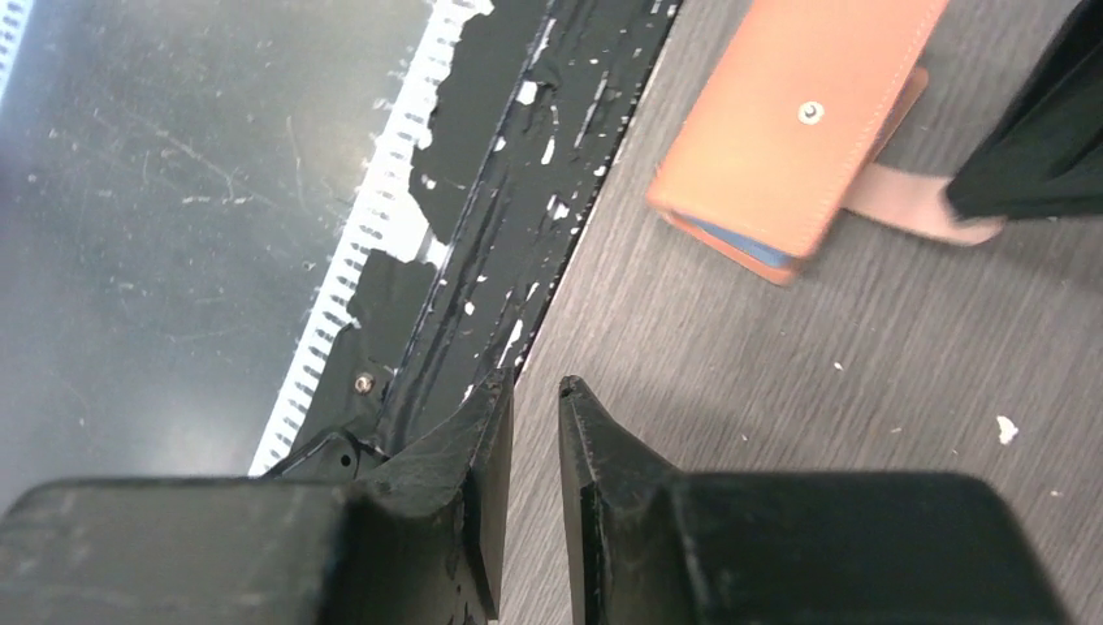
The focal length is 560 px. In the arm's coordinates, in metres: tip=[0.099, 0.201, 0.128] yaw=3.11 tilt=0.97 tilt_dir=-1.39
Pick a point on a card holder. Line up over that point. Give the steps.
Card holder: pixel (817, 81)
Going straight down, the gripper lands at: (612, 374)
Gap right in the picture ~ 0.085 m
Gap up in the picture ~ 0.109 m
Picture right, in the arm's axes = (cos(yaw), sin(yaw)) = (cos(3.11), sin(3.11)) = (-1.000, 0.032)
Picture up, in the arm's axes = (-sin(yaw), cos(yaw)) = (-0.032, -1.000)
Move = gap right * picture right + gap up * picture up = 0.085 * (-1.000, 0.032) + 0.109 * (-0.032, -1.000) = (-0.088, -0.106) m
Goal = tip + move = (0.099, 0.201) + (-0.088, -0.106) = (0.011, 0.095) m
Length of the move = sqrt((-0.088)**2 + (-0.106)**2) = 0.138 m
Lined up before the move (within 0.02 m)? 0.138 >= 0.02, so no
